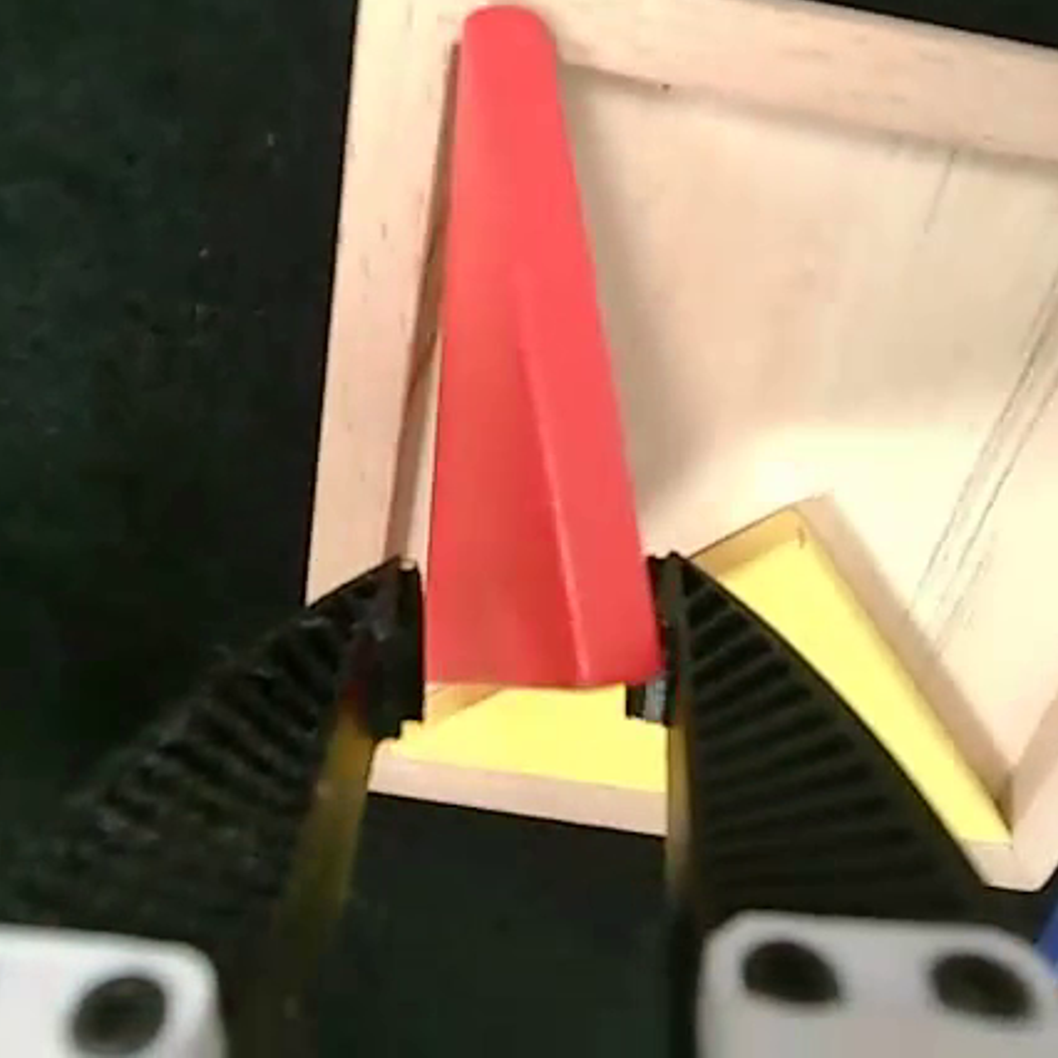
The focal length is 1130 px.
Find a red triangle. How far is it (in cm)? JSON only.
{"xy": [512, 363], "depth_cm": 12.0}
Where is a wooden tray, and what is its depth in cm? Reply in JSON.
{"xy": [815, 70], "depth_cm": 12.6}
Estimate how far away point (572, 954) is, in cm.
20.6
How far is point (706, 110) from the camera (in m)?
0.13
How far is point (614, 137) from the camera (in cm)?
13.1
